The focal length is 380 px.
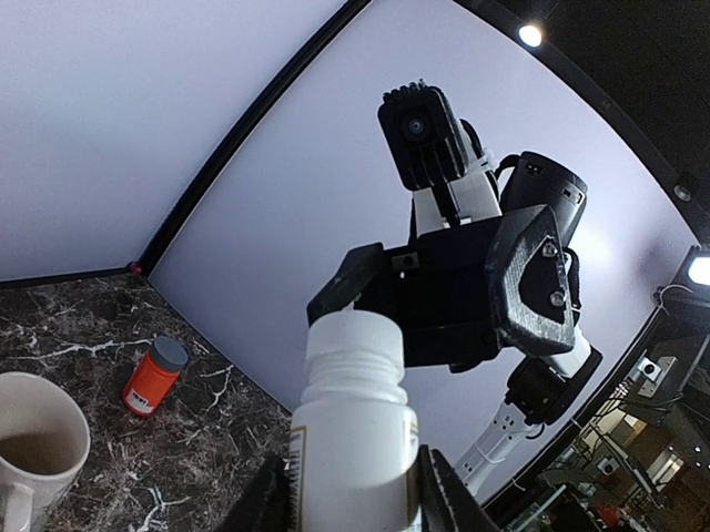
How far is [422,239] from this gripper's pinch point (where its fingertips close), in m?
0.129

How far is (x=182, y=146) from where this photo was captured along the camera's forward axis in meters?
0.662

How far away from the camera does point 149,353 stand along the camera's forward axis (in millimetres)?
432

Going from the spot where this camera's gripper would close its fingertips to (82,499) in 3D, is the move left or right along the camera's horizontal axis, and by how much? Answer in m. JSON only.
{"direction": "left", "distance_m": 0.271}

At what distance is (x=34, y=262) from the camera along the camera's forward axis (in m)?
0.471

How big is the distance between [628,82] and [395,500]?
10.612 feet

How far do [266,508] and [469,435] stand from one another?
32.55 inches

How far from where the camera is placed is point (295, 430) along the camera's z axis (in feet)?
0.288

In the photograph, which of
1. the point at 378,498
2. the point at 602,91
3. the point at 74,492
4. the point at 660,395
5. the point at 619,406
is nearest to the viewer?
the point at 378,498

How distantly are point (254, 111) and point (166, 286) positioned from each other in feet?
1.475

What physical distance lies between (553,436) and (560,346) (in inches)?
32.25

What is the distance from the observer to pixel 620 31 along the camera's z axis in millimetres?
1821

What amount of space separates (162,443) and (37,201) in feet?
1.250

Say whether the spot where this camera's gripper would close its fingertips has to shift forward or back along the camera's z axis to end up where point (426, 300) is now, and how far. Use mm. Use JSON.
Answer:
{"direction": "forward", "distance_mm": 106}

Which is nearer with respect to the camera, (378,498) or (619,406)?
(378,498)

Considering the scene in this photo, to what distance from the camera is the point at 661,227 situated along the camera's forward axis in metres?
0.686

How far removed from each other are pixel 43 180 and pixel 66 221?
0.108 metres

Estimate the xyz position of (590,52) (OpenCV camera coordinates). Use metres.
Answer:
(1.839, -1.617, 2.130)

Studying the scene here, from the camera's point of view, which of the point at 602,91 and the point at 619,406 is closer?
the point at 619,406

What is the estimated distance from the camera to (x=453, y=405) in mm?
770

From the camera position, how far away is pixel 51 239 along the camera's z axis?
0.484 metres

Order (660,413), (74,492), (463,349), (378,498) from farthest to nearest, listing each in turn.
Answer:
1. (660,413)
2. (74,492)
3. (463,349)
4. (378,498)

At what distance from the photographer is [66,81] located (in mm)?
334

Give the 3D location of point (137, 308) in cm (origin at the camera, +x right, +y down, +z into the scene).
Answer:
(-39.4, 7.7, 64.2)

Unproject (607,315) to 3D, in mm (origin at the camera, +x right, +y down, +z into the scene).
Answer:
(593, 108, 719)

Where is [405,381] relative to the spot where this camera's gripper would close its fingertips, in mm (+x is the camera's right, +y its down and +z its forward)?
(124, 188, 686)
